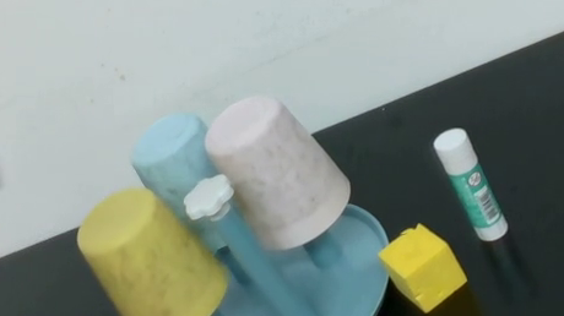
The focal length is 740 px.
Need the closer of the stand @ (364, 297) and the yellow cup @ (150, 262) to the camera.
The yellow cup is in front.
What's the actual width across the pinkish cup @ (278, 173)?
Around 0.06 meters, I'd say.
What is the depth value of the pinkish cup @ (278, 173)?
Roughly 0.40 meters.
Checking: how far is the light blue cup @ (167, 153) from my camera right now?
Roughly 0.42 meters.
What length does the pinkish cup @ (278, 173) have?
0.09 meters end to end.
